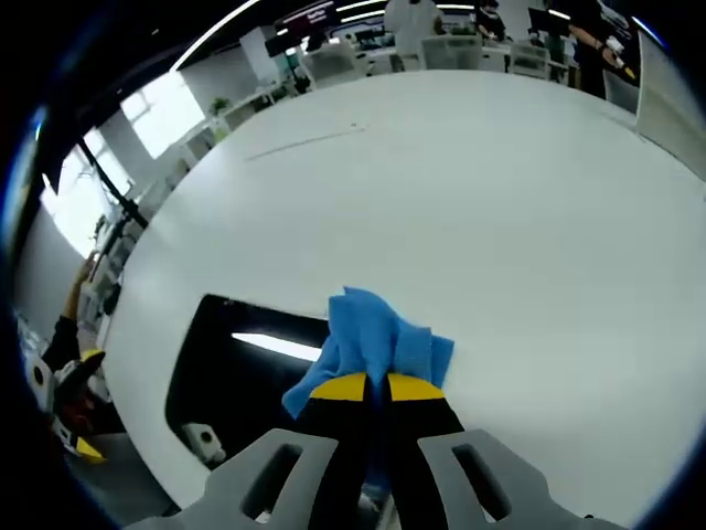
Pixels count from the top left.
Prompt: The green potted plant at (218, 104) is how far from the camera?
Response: Roughly 2614 mm.

